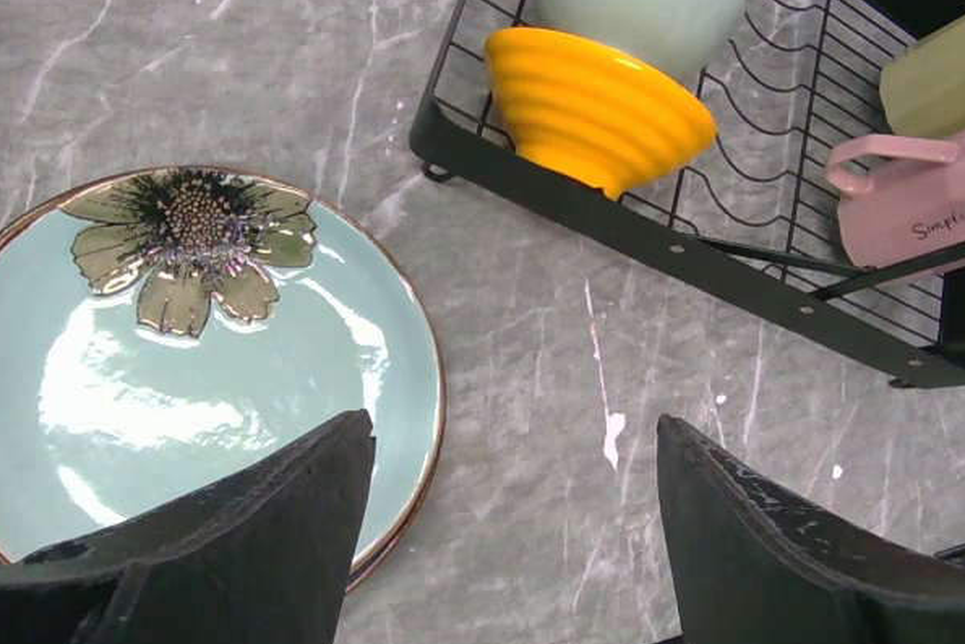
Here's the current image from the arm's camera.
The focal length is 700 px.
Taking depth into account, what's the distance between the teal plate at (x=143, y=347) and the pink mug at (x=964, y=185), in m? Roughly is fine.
0.44 m.
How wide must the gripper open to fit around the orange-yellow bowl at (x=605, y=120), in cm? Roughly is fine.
6 cm.
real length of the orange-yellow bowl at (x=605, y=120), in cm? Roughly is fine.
11 cm.
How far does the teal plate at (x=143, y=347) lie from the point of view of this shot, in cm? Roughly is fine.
30 cm.
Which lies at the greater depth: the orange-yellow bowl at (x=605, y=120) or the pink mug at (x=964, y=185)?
The pink mug.
